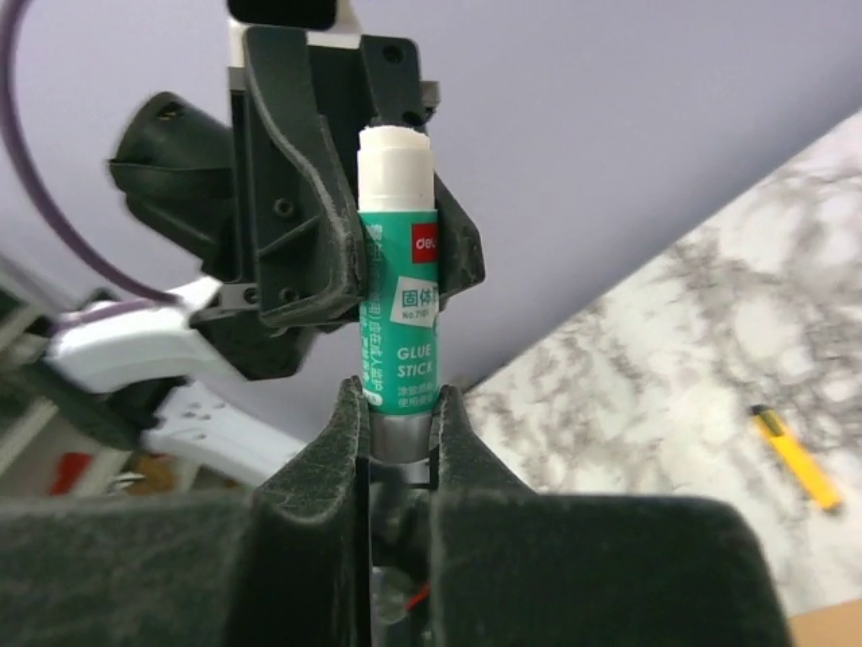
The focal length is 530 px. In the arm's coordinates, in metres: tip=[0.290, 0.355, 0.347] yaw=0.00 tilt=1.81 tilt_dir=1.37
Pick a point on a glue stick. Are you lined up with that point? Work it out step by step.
Glue stick: pixel (400, 303)
Spot straight below the gripper: (414, 396)
Offset right in the picture ≈ 0.024 m (as if seen from straight overhead; perspective puts the point's pixel left of the landing spot)
Offset up in the picture ≈ -0.014 m (as if seen from straight overhead; perspective puts the point's pixel above the landing spot)
Picture right, in the arm's axes = (cos(yaw), sin(yaw)) = (cos(0.00), sin(0.00)) = (1.000, 0.000)
Picture up, in the arm's axes = (-sin(yaw), cos(yaw)) = (0.000, 1.000)
Move = offset right × picture right + offset up × picture up = 0.024 × (1.000, 0.000) + (-0.014) × (0.000, 1.000) = (0.024, -0.014) m
Goal = tip + move = (0.290, 0.355) + (0.024, -0.014) = (0.314, 0.341) m
Length of the move = √(0.024² + (-0.014)²) = 0.028 m
Lined up (within 0.02 m)? 0.028 ≥ 0.02, so no
